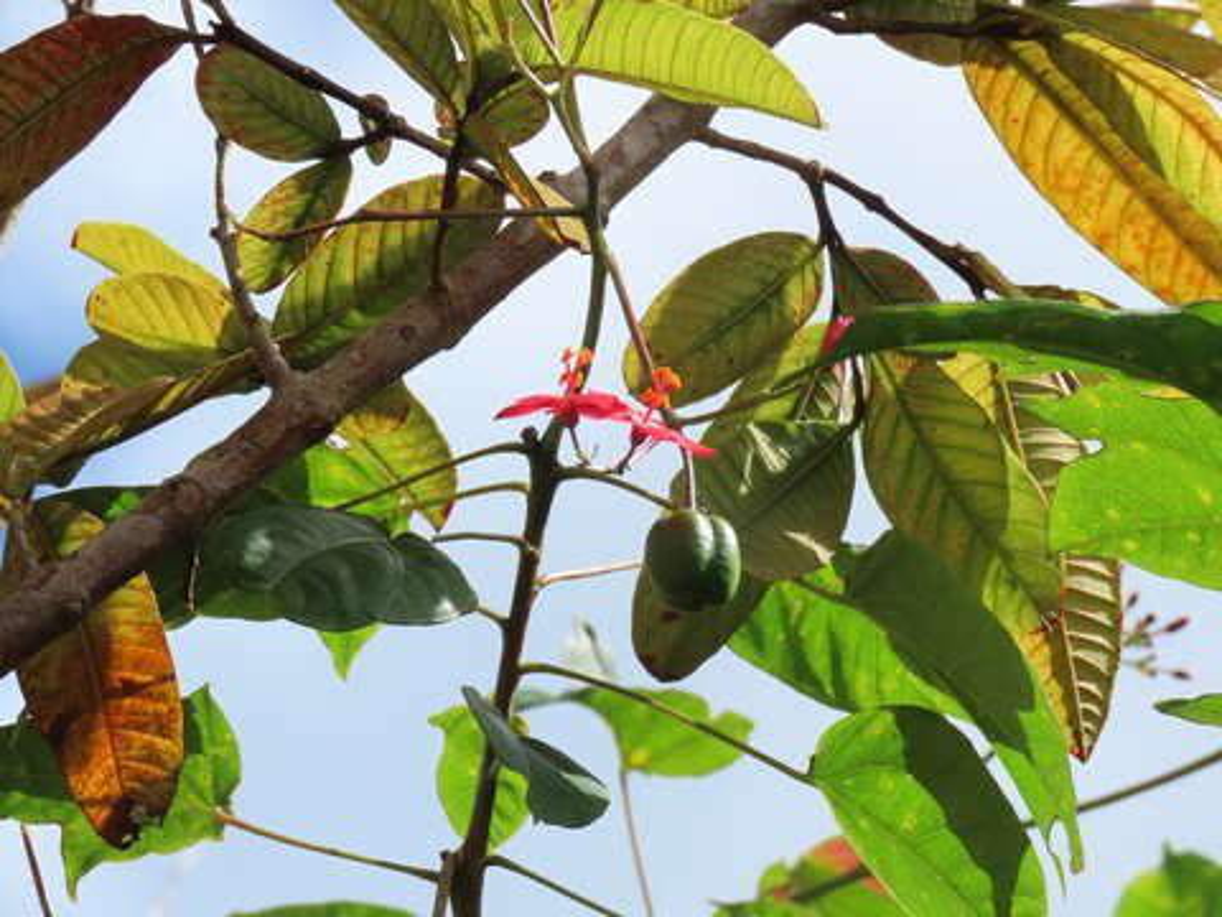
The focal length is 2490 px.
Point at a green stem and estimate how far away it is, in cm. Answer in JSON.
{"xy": [668, 711], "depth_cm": 63.5}
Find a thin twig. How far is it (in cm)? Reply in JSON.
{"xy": [408, 217], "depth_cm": 56.4}
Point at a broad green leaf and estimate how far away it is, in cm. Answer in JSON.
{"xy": [1085, 584], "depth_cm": 64.8}
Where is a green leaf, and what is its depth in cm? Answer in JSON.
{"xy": [971, 671], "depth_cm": 59.0}
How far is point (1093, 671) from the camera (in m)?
0.64
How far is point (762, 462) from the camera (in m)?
0.61
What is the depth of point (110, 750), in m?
0.56
